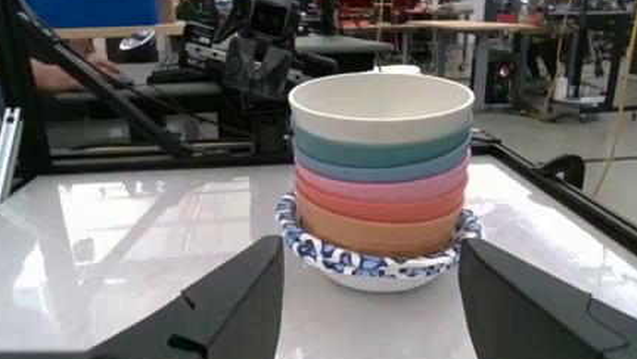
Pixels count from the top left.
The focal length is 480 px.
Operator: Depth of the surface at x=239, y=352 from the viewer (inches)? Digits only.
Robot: 2.8
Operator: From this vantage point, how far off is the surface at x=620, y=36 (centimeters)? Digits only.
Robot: 418.5
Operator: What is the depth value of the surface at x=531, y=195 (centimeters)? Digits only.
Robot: 62.6
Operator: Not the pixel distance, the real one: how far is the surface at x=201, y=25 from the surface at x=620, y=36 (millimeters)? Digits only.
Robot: 4718
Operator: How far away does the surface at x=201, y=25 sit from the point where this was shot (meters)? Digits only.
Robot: 0.570
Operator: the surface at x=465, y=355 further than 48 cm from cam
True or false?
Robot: False.
